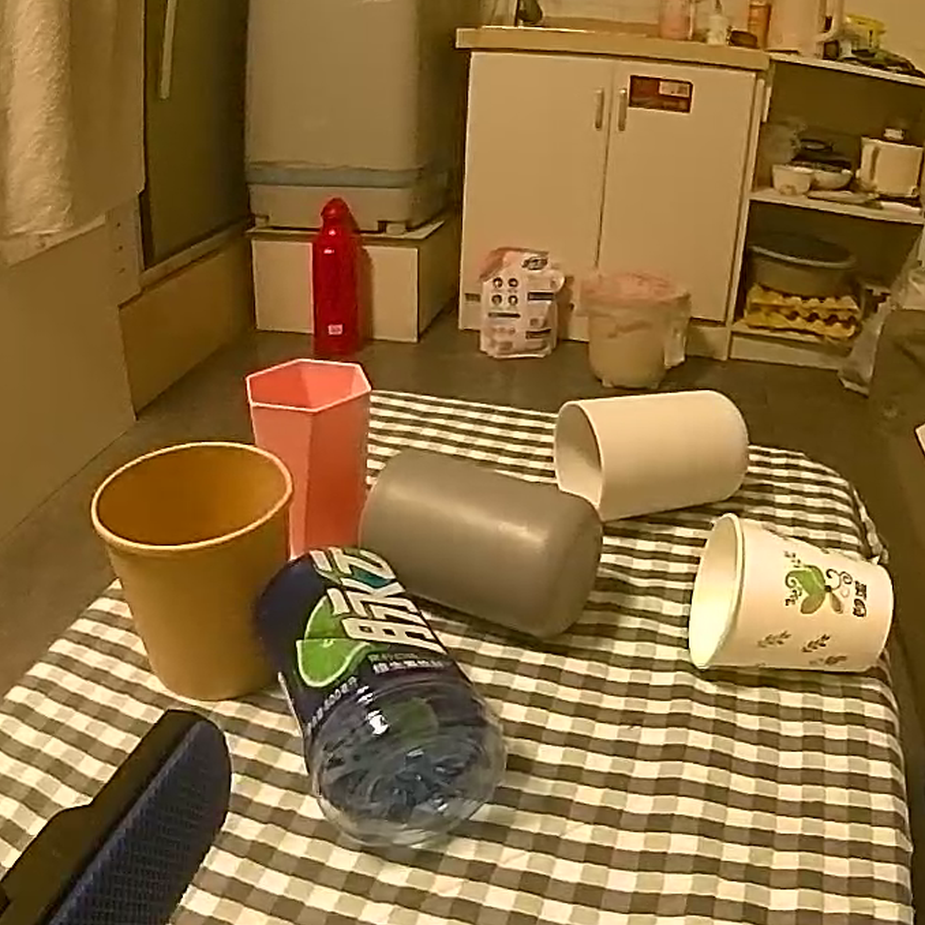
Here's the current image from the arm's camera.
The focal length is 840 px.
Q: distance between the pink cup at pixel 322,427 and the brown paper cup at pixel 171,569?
0.119 meters
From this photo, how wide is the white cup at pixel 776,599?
0.058 meters
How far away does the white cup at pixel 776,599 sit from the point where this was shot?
0.353 meters
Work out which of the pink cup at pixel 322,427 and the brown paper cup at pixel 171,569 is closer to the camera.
the brown paper cup
